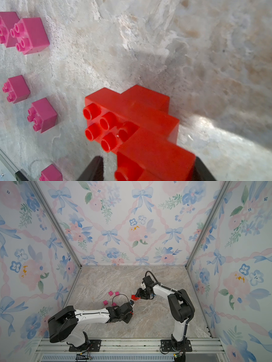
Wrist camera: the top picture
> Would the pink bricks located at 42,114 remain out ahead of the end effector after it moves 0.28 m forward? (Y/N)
N
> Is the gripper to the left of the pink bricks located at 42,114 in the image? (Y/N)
N
